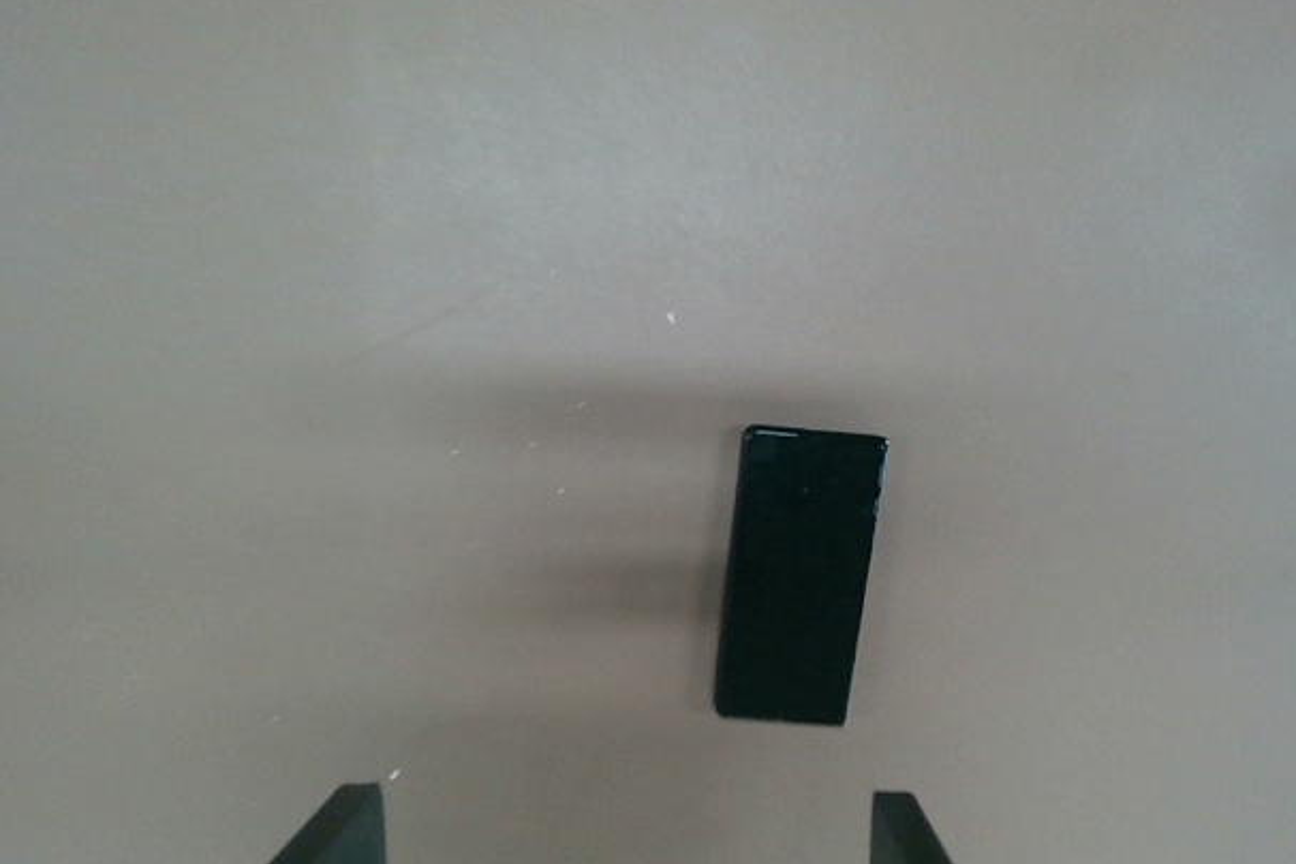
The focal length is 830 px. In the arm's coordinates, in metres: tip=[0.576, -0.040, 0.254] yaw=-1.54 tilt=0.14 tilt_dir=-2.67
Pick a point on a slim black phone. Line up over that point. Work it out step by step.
Slim black phone: at (809, 484)
Spot straight below the gripper: (631, 504)
Gap right in the picture ≈ 0.088 m
Gap up in the picture ≈ 0.009 m
Picture right, in the arm's axes = (cos(yaw), sin(yaw)) = (cos(-1.54), sin(-1.54)) = (0.031, -1.000)
Picture up, in the arm's axes = (-sin(yaw), cos(yaw)) = (1.000, 0.031)
Move = gap right × picture right + gap up × picture up = 0.088 × (0.031, -1.000) + 0.009 × (1.000, 0.031) = (0.012, -0.088) m
Target = tip + move = (0.576, -0.040) + (0.012, -0.088) = (0.588, -0.128) m
Length of the move = √(0.012² + (-0.088)²) = 0.089 m
Lined up before the move (within 0.02 m)? 0.089 ≥ 0.02, so no
